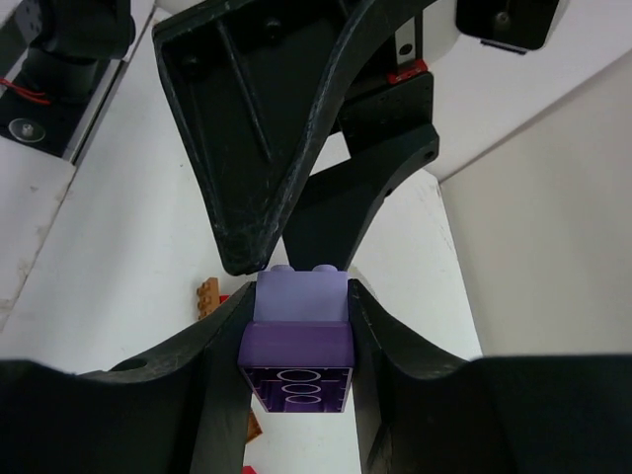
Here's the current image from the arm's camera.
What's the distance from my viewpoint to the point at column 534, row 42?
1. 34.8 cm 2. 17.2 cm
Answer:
2.
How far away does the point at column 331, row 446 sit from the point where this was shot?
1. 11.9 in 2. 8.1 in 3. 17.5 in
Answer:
3.
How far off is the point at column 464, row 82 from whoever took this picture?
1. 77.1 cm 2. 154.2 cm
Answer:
1.
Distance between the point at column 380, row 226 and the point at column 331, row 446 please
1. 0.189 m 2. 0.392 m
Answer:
2.
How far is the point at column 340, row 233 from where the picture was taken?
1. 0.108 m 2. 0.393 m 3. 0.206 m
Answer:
3.
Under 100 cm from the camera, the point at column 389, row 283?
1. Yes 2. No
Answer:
1.
